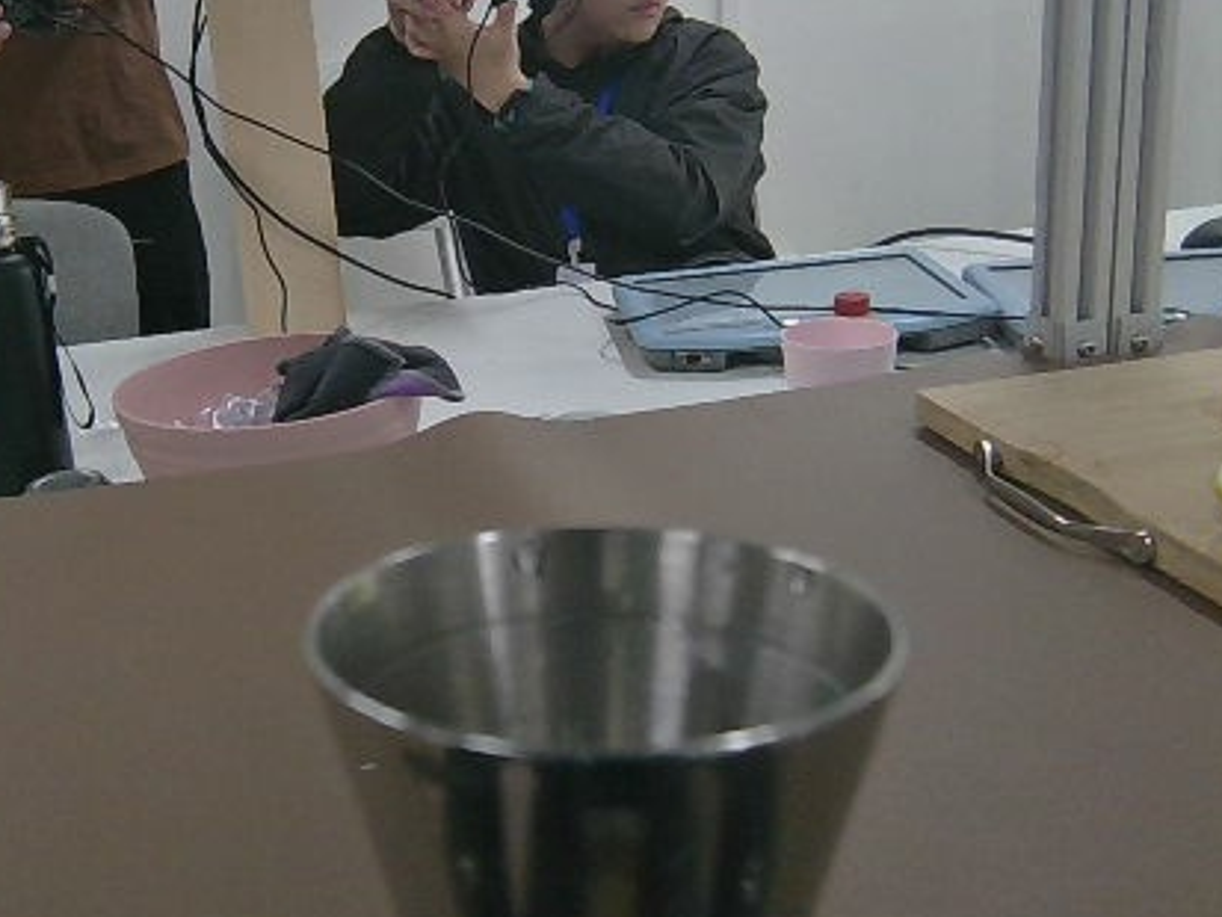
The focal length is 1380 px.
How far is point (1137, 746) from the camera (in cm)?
41.7
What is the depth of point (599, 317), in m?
1.306
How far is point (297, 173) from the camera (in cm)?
126.1
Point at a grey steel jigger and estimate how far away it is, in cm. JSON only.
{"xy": [587, 877], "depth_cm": 21.4}
